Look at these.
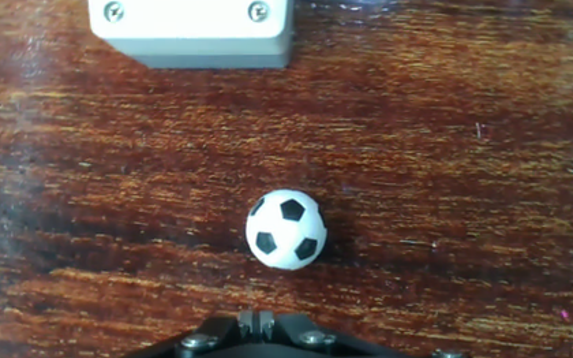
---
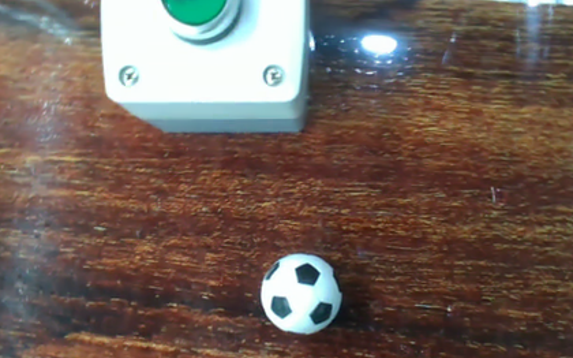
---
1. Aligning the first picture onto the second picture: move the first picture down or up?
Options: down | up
down
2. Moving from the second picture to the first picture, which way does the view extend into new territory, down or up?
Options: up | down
down
